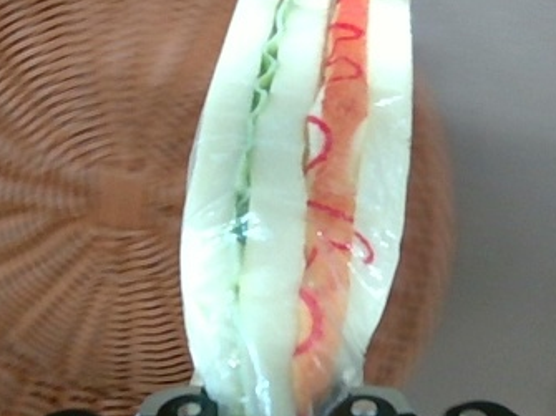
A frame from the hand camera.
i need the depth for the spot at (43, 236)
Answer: 32.6 cm, roughly.
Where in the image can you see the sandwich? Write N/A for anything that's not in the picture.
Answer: (297, 226)
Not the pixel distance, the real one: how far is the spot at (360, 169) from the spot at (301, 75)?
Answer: They're about 2.8 cm apart.
